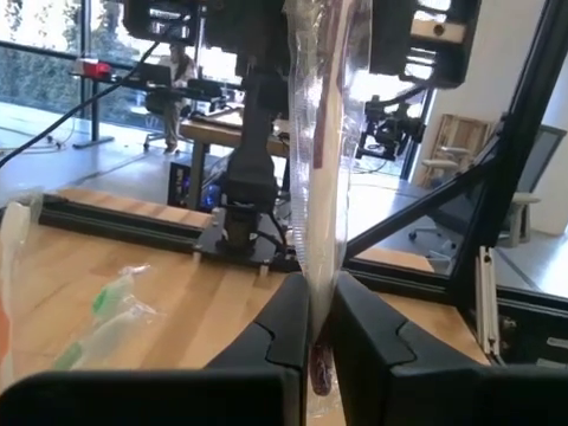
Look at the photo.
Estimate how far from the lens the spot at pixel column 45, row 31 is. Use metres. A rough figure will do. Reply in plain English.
The spot at pixel column 45, row 31 appears at a camera distance of 4.25m.
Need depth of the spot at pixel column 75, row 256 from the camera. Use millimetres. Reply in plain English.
The spot at pixel column 75, row 256 is at a depth of 553mm.
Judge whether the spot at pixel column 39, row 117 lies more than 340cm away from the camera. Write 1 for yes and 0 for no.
1
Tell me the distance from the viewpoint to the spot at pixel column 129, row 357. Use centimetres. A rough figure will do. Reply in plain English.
The distance between the lens and the spot at pixel column 129, row 357 is 39cm.
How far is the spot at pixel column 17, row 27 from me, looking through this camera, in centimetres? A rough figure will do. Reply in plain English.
The spot at pixel column 17, row 27 has a depth from the camera of 425cm.
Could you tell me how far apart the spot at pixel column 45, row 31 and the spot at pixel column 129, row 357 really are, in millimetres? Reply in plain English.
The estimated distance from the spot at pixel column 129, row 357 to the spot at pixel column 45, row 31 is 5089mm.
